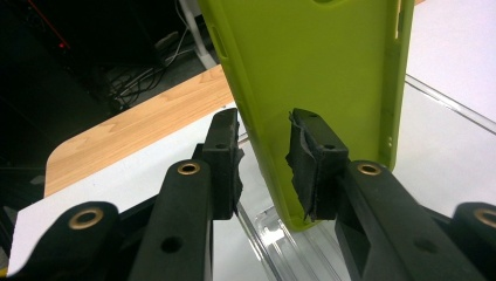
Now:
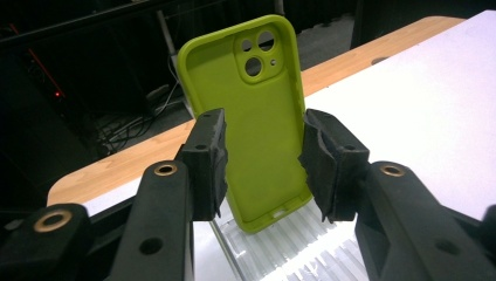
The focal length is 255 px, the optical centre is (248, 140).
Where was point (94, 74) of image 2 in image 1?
[96, 21]
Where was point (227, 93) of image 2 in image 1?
[280, 17]
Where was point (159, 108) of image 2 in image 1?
[170, 58]
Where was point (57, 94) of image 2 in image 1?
[62, 45]
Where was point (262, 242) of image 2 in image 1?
[316, 242]
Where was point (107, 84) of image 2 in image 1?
[111, 33]
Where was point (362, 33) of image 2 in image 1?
out of view
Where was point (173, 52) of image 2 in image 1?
out of view
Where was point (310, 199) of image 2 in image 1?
hidden
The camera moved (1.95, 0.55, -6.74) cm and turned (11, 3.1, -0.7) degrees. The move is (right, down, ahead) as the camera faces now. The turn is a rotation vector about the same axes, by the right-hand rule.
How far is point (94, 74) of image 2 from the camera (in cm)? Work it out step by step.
Match in image 1: (96, 21)
Lens distortion: small
Without the rotation = (96, 21) rotated by (-11, -3.1, 0.7) degrees = (89, 72)
Parallax in x = 89 - 94 = -5 px, too small to triangulate
Depth by eye ≈ 138.5 cm
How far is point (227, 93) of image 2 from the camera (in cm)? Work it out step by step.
Match in image 1: (280, 17)
Lens distortion: small
Without the rotation = (280, 17) rotated by (-11, -3.1, 0.7) degrees = (265, 74)
Parallax in x = 265 - 227 = 38 px
Pixels from centre = 265 - 248 = 17 px
Depth = (focal length * move right - pixels from centre * move ahead) / parallax = (255 * 1.95 - 17 * (-6.74)) / 38 = (497.25 - (-114.58)) / 38 = 611.83 / 38 = 16.1 cm
